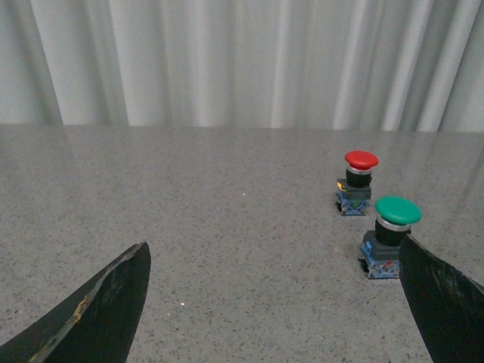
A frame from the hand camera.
- Relative to the hand, does the green-capped button at pixel <389, 237> fall on the left or right? Tell me briefly.
- The answer is right.
- What forward advance puts the fingertips level with the red-capped button at pixel <357, 182> (centimeters)? A rough figure will do. Tell me briefly.
- Approx. 24 centimeters.
- distance left right from fingers to the red-capped button at pixel <357, 182> (centimeters)? A rough figure will do. Tell me briefly.
- Maybe 13 centimeters to the right.
- From the tips of the fingers, how far forward along the approach axis is the green-capped button at pixel <389, 237> (centimeters)? A rough figure will do. Tell me briefly.
- Close to 14 centimeters.
